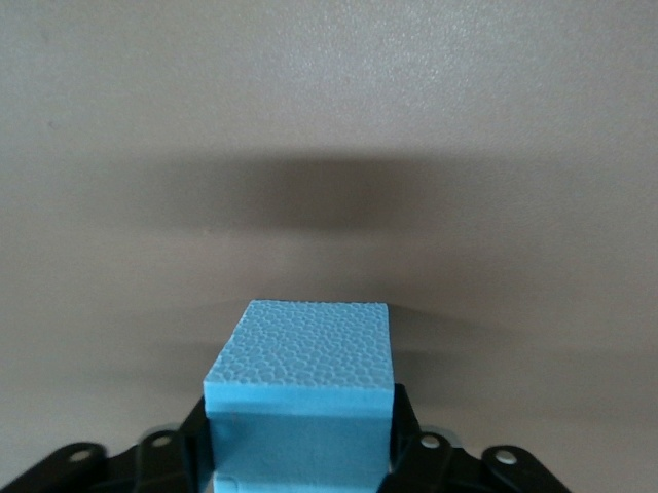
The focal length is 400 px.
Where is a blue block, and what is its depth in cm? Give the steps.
Position in the image: (298, 385)
Opposite edges: (205, 396), (392, 396)
Size in the image = 392 - 205 = 187 px
Real size ≈ 5.6 cm
Depth = focal length * real size / size in the image = 400 * 5.6 / 187 = 12.0 cm
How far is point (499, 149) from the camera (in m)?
0.145
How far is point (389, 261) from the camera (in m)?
0.164
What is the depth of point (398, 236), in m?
0.160
